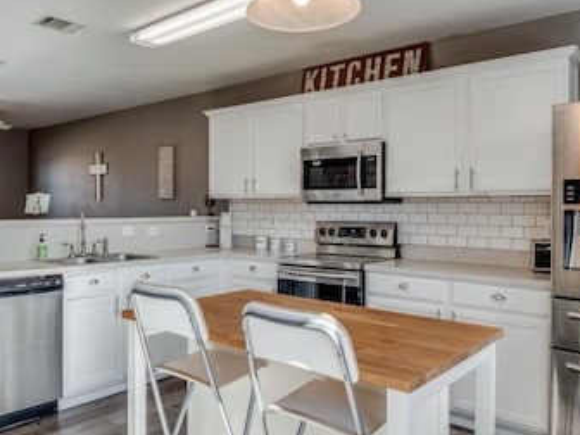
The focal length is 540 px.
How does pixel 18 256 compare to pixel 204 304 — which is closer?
pixel 204 304

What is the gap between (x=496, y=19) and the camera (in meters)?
3.60

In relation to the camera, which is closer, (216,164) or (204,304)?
(204,304)

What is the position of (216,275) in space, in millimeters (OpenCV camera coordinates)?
(-628, 486, 4473)

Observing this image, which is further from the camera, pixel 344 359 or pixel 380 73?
pixel 380 73

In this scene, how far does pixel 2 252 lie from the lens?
11.9 feet

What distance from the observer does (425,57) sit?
4.04m

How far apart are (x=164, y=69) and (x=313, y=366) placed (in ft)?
12.8

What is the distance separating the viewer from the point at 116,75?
4.92m

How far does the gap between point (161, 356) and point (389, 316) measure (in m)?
2.37

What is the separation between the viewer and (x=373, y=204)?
434 cm

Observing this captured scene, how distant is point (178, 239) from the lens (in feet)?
16.3

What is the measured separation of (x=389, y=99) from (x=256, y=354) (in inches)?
108

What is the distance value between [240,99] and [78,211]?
11.1 ft

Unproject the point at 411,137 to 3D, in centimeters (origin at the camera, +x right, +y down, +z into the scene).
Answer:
(83, -56, 382)

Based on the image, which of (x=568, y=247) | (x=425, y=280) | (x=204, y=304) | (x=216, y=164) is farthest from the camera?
(x=216, y=164)

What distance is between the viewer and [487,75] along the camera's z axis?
3474 mm

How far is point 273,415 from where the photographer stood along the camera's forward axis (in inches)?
82.9

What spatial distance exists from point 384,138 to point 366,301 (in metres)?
1.17

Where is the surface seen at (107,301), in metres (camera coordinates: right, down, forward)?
(-1.27, 0.58, 3.62)

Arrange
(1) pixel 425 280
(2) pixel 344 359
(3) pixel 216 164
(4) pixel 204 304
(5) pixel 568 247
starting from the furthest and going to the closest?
(3) pixel 216 164 > (1) pixel 425 280 > (5) pixel 568 247 > (4) pixel 204 304 > (2) pixel 344 359

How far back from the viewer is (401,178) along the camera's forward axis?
3.88 metres

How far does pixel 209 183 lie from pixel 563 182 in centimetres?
319
